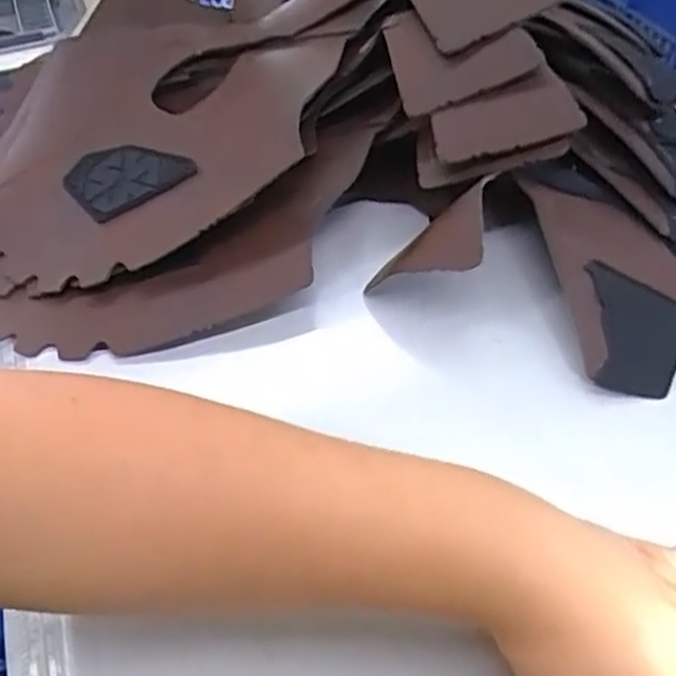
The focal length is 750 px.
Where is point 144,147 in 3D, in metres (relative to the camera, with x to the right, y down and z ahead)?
(-0.118, -0.116, 0.449)

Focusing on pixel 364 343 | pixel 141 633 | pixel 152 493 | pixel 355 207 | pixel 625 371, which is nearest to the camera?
pixel 152 493

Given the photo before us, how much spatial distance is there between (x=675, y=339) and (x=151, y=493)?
289mm

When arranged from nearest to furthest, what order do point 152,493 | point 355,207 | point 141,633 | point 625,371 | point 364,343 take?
point 152,493 < point 141,633 < point 625,371 < point 364,343 < point 355,207

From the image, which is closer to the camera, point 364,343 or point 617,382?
point 617,382

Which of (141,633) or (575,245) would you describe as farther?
(575,245)

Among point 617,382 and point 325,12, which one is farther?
point 325,12

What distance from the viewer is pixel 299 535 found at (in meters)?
0.24

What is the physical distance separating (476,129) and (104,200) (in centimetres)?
21.8

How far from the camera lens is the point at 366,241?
1.506 ft

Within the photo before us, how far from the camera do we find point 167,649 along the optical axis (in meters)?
0.30

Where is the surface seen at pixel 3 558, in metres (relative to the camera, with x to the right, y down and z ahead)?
(-0.105, 0.069, 0.234)

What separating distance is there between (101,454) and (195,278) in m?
0.20

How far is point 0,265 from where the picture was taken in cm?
43.6

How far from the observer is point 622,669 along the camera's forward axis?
0.25 meters

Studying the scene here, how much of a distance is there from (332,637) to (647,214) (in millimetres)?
303

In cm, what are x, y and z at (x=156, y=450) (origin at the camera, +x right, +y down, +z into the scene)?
(-5.8, 3.6, 23.9)

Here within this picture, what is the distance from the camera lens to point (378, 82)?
468 millimetres

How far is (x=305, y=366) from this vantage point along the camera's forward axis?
1.351 feet

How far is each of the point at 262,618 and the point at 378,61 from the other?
0.33 meters

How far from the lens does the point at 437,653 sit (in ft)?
1.00

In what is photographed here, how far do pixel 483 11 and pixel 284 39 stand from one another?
13.6 cm

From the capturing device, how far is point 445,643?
309 mm
